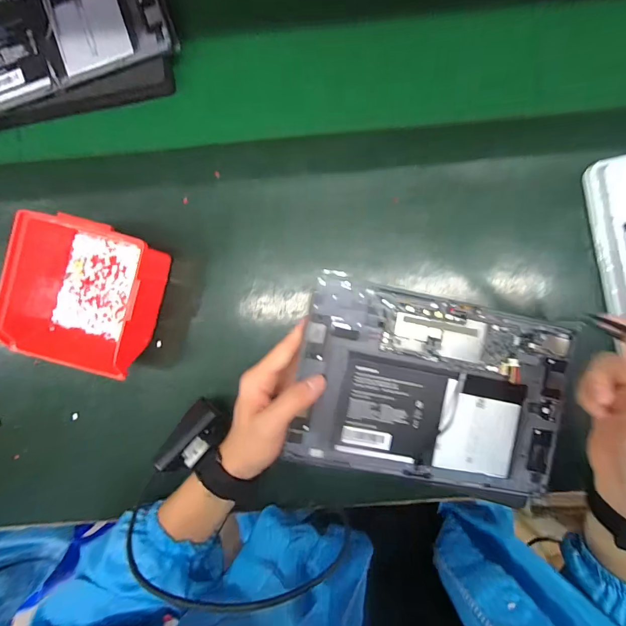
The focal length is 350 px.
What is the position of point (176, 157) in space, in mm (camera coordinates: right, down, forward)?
(-145, -165, 381)

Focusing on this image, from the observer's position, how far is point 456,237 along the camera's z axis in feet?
1.208

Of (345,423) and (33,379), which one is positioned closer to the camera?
(345,423)

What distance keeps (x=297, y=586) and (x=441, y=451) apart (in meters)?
0.163

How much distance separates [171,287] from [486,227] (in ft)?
1.118

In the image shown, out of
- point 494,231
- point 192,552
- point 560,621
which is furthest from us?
point 494,231

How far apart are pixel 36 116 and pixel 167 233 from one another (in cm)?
18.5

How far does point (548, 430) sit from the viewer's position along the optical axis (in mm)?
334

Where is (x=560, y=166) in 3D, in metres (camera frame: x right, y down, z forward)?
(0.252, -0.148, 0.347)

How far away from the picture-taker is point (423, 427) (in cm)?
32.6

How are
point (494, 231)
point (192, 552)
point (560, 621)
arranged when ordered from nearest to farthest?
point (560, 621)
point (192, 552)
point (494, 231)

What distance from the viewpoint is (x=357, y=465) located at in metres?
0.322

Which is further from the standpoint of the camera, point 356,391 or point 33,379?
point 33,379

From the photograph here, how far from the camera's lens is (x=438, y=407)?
0.327m

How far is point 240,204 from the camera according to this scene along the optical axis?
1.241 ft

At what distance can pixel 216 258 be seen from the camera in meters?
0.383

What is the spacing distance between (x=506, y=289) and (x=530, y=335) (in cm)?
5.3

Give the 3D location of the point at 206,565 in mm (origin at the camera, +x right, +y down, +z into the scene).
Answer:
(-102, 246, 353)

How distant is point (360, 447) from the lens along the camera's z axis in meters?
0.323

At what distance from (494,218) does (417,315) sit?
144mm

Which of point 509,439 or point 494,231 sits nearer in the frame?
point 509,439

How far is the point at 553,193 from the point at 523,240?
5.6 cm

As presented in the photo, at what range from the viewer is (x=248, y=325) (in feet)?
1.248
